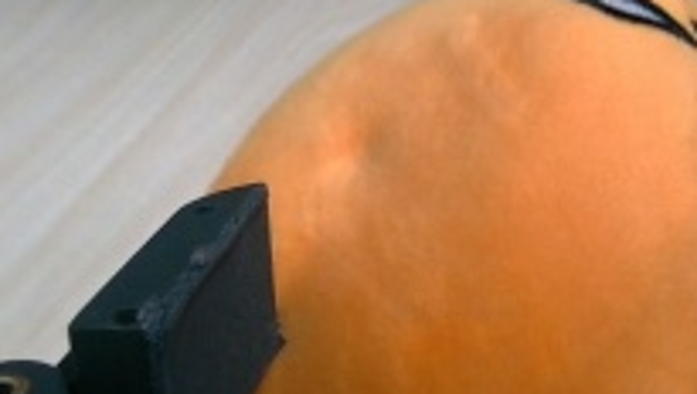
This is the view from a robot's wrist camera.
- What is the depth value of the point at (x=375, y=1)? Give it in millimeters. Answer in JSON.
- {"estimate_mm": 305}
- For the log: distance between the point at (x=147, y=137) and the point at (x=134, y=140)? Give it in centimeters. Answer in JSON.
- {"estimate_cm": 0.4}
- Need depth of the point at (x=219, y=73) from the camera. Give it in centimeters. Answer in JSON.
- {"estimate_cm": 28.2}
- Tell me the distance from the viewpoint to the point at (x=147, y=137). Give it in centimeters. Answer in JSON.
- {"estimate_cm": 26.2}
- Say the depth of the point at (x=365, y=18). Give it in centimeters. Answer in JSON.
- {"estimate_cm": 29.7}
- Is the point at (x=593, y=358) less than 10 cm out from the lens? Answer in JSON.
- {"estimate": true}
